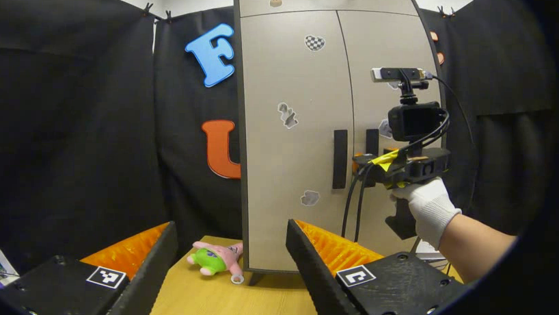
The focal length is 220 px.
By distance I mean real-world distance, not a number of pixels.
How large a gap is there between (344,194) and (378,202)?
3.49 inches

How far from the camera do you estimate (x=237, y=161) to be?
2.975ft

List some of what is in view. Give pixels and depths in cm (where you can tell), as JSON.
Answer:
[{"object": "desk", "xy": [225, 311]}, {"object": "shoe cabinet", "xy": [327, 120], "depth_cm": 42.7}]

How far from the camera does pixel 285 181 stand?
0.462 metres

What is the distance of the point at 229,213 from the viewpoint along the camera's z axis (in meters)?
0.964

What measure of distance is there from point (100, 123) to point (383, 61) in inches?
33.92

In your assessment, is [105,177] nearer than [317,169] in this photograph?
No

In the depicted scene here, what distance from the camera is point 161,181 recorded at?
88.8cm

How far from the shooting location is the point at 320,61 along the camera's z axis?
403 millimetres

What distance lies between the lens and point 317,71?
40.8 cm

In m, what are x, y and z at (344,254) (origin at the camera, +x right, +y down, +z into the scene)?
(0.038, 0.060, 0.106)

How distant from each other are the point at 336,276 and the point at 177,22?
1176 mm

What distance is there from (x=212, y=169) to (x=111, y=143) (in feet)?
1.452

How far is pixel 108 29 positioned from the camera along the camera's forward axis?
492 mm

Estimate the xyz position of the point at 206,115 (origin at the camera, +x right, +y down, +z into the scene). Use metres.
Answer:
(-0.313, -0.202, 0.880)

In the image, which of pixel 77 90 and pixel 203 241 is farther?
pixel 203 241

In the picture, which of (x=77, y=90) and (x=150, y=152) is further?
(x=150, y=152)

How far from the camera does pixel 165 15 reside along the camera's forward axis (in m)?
0.788
